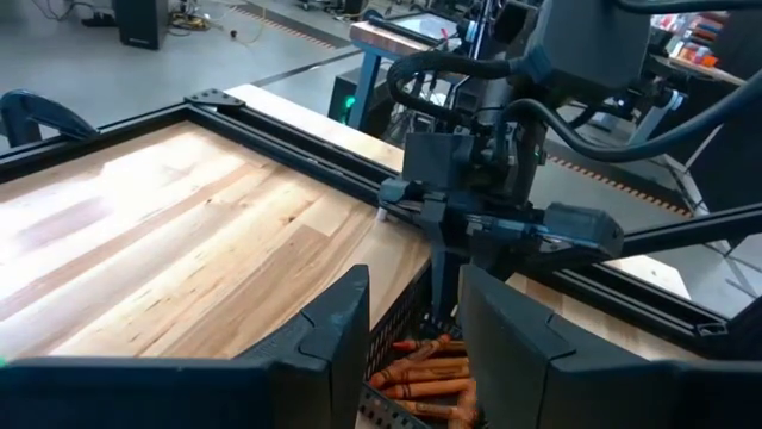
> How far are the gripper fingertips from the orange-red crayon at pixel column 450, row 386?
22.7 centimeters.
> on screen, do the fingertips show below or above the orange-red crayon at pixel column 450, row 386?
Above.
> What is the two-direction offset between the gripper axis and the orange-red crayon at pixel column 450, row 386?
4.2 centimeters right and 17.2 centimeters down.
